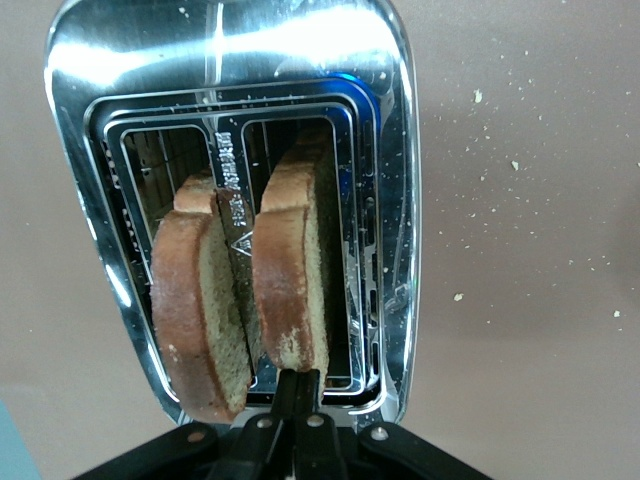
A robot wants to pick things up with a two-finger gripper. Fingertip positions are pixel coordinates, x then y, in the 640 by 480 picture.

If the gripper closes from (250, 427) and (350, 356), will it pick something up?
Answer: No

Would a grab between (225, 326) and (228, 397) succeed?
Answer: No

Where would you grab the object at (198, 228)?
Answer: [[147, 309], [283, 309]]

